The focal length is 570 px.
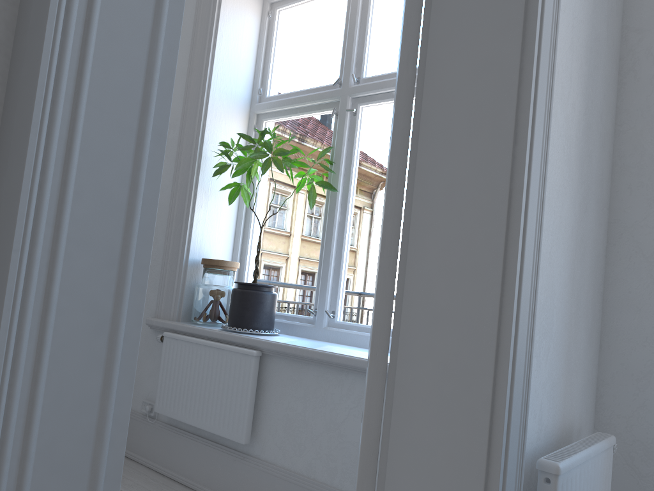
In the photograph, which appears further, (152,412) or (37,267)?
(152,412)

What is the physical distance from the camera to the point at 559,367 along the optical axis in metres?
1.38

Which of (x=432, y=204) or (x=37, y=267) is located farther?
(x=432, y=204)

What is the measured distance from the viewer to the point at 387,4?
9.15 ft

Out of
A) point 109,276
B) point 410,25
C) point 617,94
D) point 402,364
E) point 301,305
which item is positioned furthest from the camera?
point 301,305

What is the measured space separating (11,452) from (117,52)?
279mm

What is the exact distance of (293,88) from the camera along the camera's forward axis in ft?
10.3

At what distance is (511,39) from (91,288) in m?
0.95

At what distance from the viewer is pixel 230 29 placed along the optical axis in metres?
3.11

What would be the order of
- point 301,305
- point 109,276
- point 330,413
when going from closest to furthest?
point 109,276 < point 330,413 < point 301,305

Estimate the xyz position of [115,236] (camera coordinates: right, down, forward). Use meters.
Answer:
(-0.15, -0.01, 0.41)

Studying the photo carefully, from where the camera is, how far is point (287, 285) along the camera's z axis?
9.73ft

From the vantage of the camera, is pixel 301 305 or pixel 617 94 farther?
pixel 301 305

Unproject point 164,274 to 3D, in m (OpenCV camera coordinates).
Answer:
(-0.87, 0.13, 3.02)

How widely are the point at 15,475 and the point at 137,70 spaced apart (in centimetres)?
29

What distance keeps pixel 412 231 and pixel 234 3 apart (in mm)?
2472

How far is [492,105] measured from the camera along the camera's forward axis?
1.08 meters

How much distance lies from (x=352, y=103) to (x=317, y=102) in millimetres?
223

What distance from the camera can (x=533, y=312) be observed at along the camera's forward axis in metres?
1.08

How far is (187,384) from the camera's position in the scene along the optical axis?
269cm

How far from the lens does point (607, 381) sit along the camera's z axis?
1.63 metres

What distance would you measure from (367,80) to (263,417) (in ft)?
5.43

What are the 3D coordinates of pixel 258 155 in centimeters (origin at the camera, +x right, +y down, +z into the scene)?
(-32, -44, 263)
